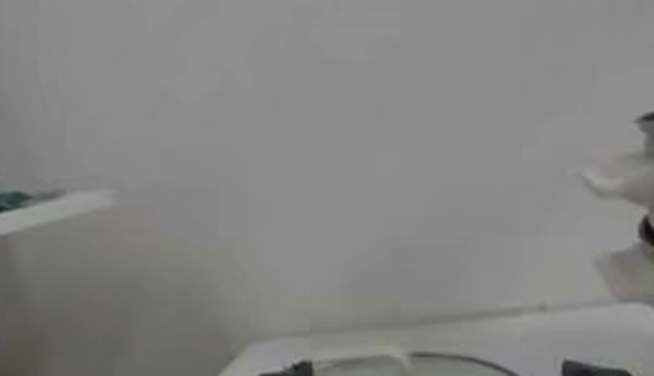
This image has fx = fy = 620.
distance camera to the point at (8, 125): 813 millimetres
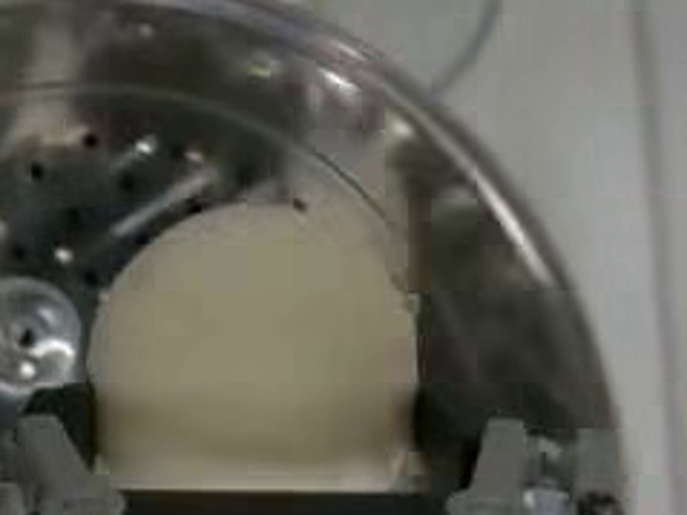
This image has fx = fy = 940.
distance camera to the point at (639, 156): 617 millimetres
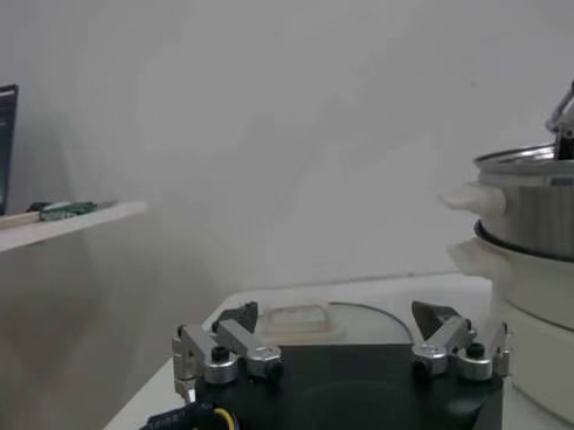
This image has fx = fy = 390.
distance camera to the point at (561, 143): 366 millimetres
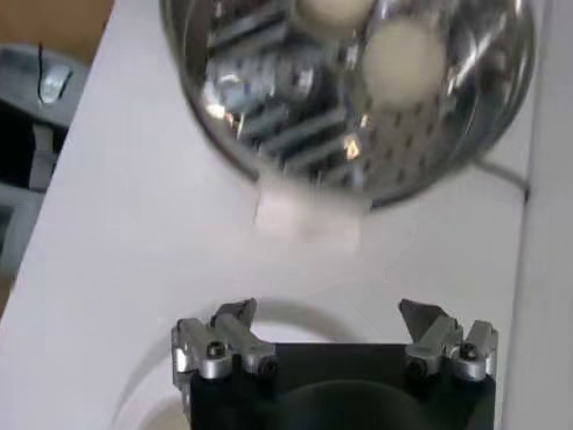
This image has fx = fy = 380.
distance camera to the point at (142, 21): 494 millimetres
